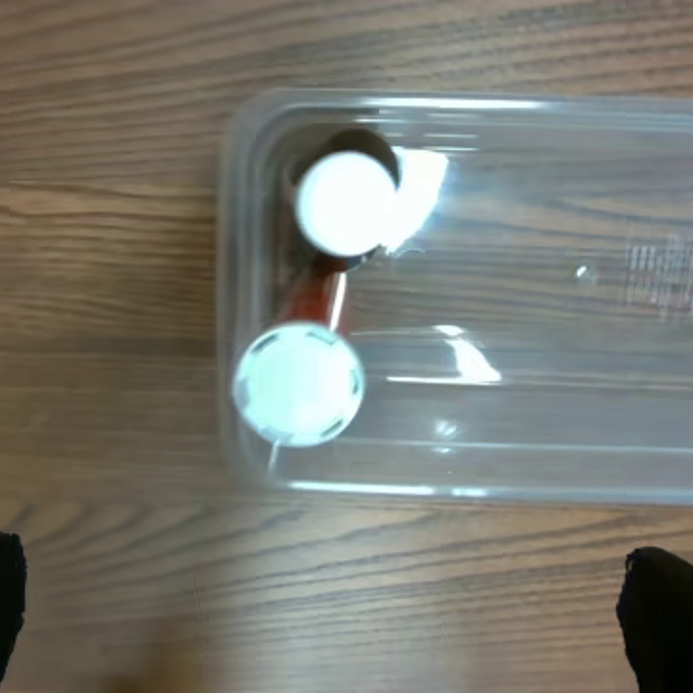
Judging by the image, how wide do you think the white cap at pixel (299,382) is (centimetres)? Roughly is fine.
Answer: About 3 centimetres.
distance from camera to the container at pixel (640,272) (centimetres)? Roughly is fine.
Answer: About 30 centimetres.
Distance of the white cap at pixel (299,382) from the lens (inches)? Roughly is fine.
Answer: About 6 inches.
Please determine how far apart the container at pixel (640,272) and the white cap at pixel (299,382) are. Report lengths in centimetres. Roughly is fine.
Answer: About 21 centimetres.
